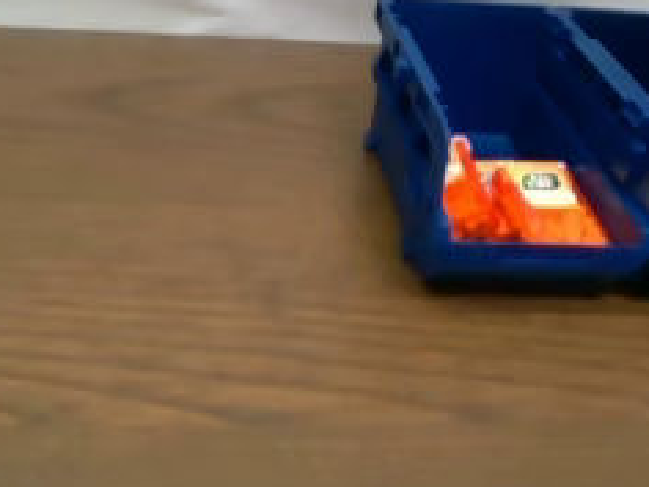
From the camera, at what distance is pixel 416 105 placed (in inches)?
15.71

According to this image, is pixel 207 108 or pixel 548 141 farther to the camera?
pixel 207 108

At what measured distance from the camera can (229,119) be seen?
51.0 cm

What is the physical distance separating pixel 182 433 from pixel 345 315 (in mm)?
95

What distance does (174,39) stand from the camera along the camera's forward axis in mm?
593

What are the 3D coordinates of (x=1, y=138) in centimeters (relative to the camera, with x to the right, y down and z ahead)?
(-17.3, -5.6, 46.3)

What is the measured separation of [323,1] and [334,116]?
10.9 centimetres

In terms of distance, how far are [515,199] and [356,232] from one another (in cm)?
7.6

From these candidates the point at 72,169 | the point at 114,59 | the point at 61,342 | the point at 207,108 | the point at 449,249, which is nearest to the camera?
the point at 61,342

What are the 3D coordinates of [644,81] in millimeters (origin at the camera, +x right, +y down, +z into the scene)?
(183, -94, 523)

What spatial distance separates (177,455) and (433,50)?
27.4cm

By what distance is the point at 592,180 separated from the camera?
42.3 cm

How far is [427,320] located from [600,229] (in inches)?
3.55

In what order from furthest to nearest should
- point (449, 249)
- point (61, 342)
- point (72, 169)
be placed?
1. point (72, 169)
2. point (449, 249)
3. point (61, 342)

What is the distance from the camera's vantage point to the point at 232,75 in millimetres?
559

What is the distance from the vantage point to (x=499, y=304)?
403 millimetres

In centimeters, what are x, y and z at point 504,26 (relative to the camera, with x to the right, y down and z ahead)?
(9.7, -11.8, 48.6)

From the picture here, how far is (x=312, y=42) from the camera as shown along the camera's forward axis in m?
0.613

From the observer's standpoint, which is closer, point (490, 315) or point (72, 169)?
point (490, 315)

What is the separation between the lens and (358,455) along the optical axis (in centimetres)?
32.4

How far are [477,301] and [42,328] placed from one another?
0.187m

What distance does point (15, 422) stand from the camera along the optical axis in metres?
0.314

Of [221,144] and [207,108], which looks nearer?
[221,144]
